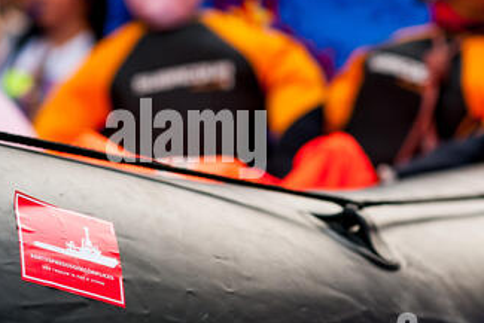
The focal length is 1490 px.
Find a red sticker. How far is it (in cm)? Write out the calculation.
Pixel: (69, 250)
Endpoints: (15, 210), (124, 292)
Span in pixels = sqrt((124 - 15)^2 + (292 - 210)^2) = 136 px
Physical span ≈ 17.0 cm
Depth = focal length * physical span / span in pixels = 1490 * 17.0 / 136 = 186.2 cm
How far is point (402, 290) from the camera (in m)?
2.07
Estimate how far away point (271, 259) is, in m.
1.98
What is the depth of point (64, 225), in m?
1.88
